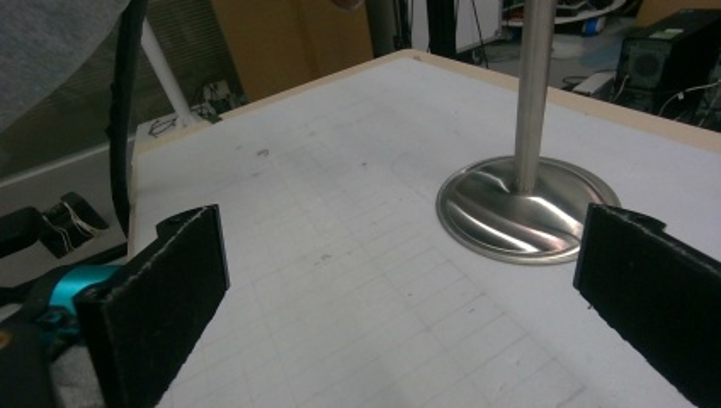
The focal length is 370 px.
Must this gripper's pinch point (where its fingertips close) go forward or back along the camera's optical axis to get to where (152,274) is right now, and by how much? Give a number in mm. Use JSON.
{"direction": "back", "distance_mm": 49}

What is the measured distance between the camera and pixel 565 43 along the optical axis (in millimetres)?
2551

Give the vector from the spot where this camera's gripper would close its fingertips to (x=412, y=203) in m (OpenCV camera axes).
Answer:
(0.041, -0.007, 0.240)

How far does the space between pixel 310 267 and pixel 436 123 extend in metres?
0.266

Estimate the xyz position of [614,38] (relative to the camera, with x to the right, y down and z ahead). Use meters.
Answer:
(1.694, -1.099, 2.439)

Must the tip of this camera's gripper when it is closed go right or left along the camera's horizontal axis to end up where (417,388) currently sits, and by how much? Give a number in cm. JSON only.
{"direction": "right", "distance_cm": 2.4}

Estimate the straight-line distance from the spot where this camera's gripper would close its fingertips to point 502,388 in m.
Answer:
0.149

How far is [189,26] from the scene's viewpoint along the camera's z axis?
2.291 metres

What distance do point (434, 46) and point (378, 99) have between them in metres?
1.080

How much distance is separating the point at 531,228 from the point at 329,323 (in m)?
0.170

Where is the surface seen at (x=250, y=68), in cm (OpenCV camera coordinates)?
(-59.6, -73.5, 201.3)

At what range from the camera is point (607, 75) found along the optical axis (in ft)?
5.203

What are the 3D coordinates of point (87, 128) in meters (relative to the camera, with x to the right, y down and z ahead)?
(-1.974, -0.544, 2.659)

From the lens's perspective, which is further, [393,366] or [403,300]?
[403,300]

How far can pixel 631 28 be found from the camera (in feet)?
8.048

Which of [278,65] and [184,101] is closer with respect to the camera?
[278,65]

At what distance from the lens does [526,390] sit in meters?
0.200

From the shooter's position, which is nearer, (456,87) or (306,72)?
(456,87)

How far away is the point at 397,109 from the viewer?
0.533 metres

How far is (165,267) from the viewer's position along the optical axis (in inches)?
2.66

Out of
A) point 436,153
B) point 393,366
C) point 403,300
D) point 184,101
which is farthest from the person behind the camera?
point 184,101

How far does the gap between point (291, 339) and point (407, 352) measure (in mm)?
81

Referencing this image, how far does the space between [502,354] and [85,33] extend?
403 millimetres

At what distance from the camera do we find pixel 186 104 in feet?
7.370

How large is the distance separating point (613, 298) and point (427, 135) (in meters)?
0.393

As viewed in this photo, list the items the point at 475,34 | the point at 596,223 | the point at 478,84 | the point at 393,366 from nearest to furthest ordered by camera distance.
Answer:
the point at 596,223, the point at 393,366, the point at 478,84, the point at 475,34

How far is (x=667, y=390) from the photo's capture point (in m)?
0.188
